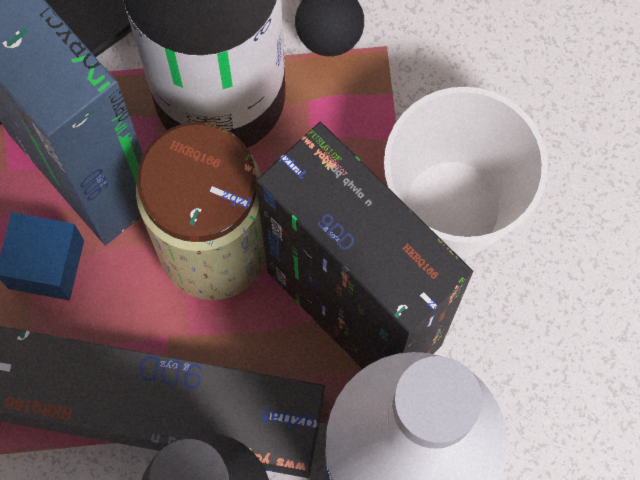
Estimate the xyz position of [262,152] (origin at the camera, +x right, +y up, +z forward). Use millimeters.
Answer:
(-33, 50, 859)

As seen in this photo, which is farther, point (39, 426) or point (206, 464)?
point (39, 426)

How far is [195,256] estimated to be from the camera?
737 millimetres

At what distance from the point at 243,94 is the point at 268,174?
4.62 inches

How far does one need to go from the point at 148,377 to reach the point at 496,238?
0.636 feet

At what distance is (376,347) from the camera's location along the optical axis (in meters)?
0.742

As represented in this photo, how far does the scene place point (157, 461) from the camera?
58.7 centimetres

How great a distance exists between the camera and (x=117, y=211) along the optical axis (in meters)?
0.811

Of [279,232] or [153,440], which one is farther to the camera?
[153,440]

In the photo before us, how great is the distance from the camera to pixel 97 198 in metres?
0.772

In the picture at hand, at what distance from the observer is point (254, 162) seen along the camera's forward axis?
2.418 ft

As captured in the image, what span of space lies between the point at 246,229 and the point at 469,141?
162 millimetres

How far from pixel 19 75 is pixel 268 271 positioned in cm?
21.5

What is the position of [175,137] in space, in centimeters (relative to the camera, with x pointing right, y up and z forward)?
(-6.9, 4.9, 72.0)

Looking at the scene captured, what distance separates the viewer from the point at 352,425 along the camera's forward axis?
609mm

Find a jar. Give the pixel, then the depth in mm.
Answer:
[202, 209], 711 mm

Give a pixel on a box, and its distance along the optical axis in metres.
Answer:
[68, 116], 0.664 metres

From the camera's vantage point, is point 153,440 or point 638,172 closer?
point 153,440

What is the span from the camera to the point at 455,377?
1.713ft
